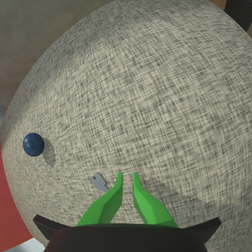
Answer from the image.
**I want to know how far the ball seen at <33, 144> is from the camera. Measure in centimeters. Just the number.**
14.3

**Say how far the key seen at <99, 182> is from pixel <86, 63>. Measure in centimeters. Just the number.**
16.8

**Which is farther out, the key seen at <99, 182> or pixel <72, 218>?**
pixel <72, 218>

**Pixel <23, 135> is how far from the camera, in centimeters? Just the number.**
21.9

**For this image, determine the depth of pixel <117, 23>. Measure in centimeters. Just the number.**
14.0

